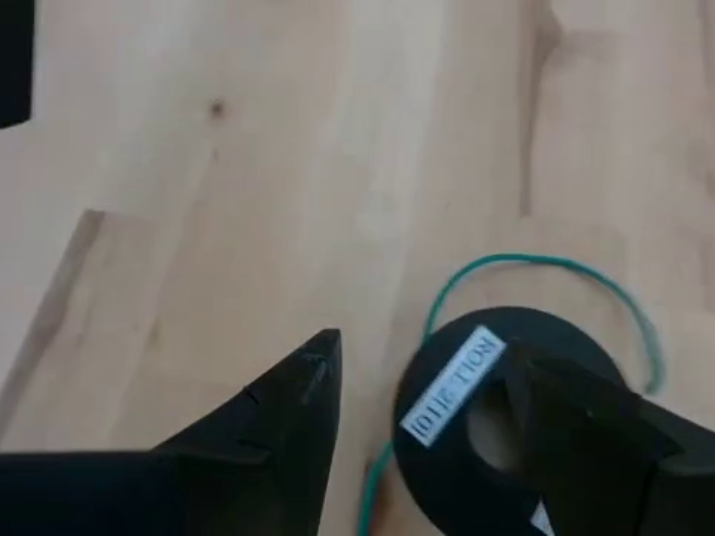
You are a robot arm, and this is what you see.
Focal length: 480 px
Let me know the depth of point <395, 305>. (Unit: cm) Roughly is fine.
18
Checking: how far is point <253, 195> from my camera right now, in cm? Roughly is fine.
20
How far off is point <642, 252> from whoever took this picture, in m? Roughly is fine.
0.18
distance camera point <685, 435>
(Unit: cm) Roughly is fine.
6
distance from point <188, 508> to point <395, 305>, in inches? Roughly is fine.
6
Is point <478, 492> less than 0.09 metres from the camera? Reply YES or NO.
NO
